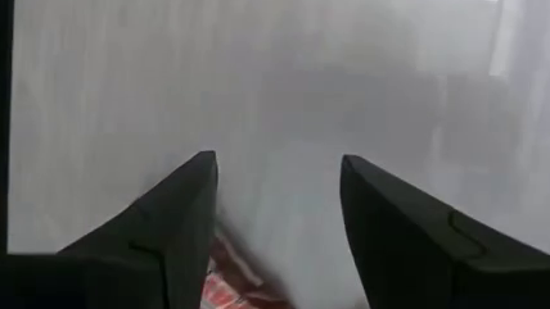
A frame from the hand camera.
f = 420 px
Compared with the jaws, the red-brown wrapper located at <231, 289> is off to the left.
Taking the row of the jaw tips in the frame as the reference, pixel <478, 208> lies below it.
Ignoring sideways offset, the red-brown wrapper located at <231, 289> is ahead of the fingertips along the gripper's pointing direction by 48 millimetres.
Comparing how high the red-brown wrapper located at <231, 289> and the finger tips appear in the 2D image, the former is lower.
